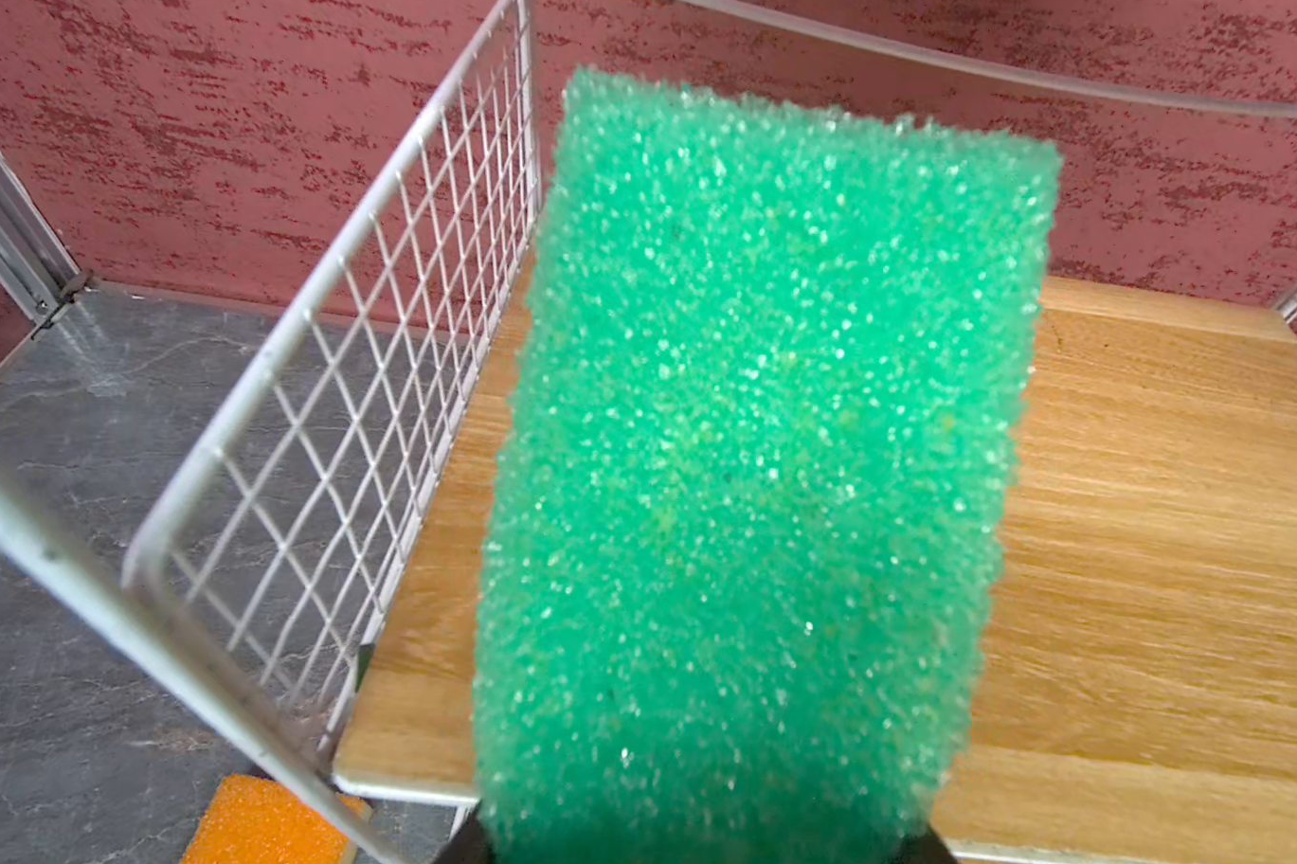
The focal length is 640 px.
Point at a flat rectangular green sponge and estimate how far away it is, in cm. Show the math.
Position in the image: (754, 477)
Edges: (485, 538), (988, 615)
Span in pixels = √((988 - 485)² + (615 - 538)²) = 509 px
Real span ≈ 6.6 cm
Depth = focal length · real span / span in pixels = 640 · 6.6 / 509 = 8.3 cm
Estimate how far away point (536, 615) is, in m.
0.081
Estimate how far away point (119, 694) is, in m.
0.347
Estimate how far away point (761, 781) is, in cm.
8.0
